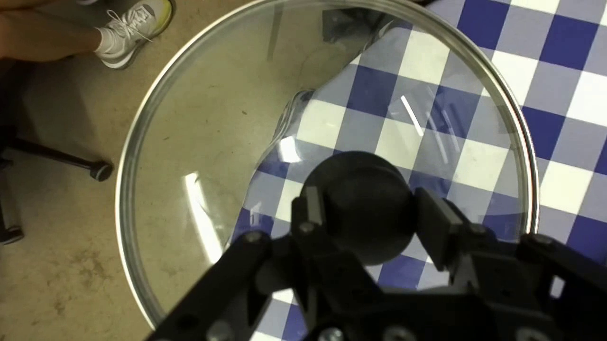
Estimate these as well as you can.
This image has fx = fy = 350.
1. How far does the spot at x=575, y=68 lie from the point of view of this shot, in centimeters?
32.6 cm.
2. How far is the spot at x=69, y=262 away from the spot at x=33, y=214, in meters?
0.221 m.
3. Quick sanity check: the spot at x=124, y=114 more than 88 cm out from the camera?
Yes.
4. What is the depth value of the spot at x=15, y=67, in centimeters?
121.9 cm.
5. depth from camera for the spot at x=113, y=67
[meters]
1.134 m.
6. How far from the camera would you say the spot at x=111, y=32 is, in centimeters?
102.7 cm.
